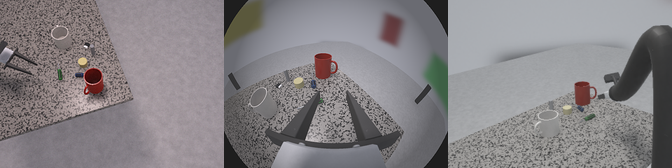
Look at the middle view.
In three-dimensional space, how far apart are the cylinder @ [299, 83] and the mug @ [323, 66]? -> 0.135 m
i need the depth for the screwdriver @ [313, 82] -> 0.326 m
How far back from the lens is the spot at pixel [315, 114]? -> 0.242 m
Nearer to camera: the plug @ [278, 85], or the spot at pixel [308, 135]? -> The spot at pixel [308, 135]
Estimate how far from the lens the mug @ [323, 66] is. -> 0.333 m
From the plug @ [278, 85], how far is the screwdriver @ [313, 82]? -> 0.187 m
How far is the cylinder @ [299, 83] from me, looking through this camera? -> 0.301 m
